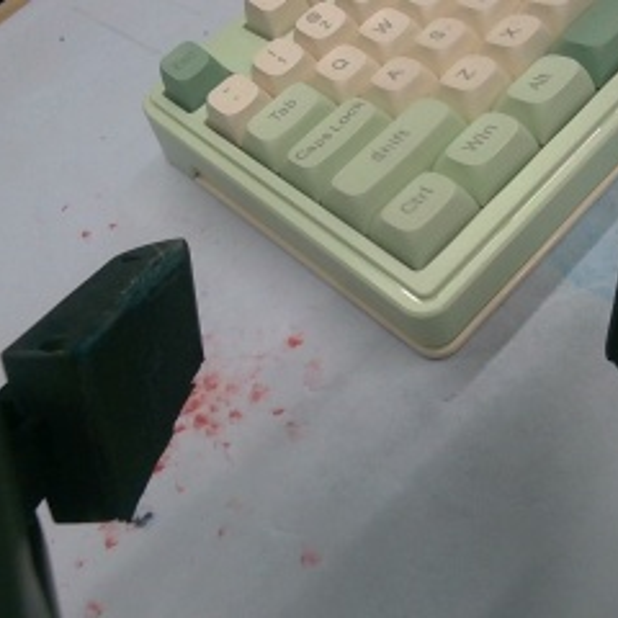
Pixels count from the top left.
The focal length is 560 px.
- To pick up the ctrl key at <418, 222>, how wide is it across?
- Looks like 0.022 metres.
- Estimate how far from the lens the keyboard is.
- Looks like 0.145 metres.
